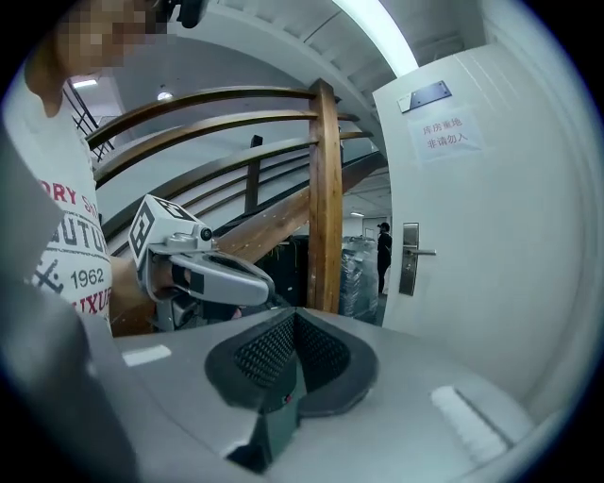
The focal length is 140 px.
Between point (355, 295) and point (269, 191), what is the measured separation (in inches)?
72.76

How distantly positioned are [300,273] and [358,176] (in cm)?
113.3

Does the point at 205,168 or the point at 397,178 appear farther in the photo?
the point at 397,178

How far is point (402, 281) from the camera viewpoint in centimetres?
59.7

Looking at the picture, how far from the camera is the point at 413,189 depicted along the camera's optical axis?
1.787 feet

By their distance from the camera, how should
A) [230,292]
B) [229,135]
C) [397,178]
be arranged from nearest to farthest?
[230,292] → [397,178] → [229,135]

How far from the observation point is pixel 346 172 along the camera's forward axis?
1198 mm

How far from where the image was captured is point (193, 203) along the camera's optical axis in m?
1.571

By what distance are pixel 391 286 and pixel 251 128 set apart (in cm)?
271.2

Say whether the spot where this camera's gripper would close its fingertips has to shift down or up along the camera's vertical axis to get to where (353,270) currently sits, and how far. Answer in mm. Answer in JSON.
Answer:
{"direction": "down", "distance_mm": 214}

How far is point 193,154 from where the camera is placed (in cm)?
148.8

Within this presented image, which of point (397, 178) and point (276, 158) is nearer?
point (397, 178)

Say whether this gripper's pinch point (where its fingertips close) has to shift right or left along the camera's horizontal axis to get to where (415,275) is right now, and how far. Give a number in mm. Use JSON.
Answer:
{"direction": "right", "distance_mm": 533}

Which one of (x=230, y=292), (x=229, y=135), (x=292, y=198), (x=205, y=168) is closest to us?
(x=230, y=292)

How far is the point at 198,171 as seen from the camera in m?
0.437

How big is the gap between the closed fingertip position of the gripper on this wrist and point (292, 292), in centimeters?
137.8

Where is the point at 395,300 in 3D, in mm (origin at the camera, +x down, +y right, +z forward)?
(300, 478, 621)

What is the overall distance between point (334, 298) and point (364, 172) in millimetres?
1328

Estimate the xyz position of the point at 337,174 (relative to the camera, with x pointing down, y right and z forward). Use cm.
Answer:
(-43.6, 22.9, 85.8)

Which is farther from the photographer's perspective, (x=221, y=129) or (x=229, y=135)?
(x=229, y=135)

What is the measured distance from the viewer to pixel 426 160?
477 millimetres

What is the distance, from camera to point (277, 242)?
2.632ft

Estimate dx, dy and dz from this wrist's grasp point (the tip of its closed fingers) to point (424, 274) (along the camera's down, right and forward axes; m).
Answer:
(0.098, 0.557, 0.412)

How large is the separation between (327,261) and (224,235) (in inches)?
22.95

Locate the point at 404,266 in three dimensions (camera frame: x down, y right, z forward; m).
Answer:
(0.119, 0.489, 0.592)

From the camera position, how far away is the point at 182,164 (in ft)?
4.682

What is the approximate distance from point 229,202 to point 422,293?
2.193 meters
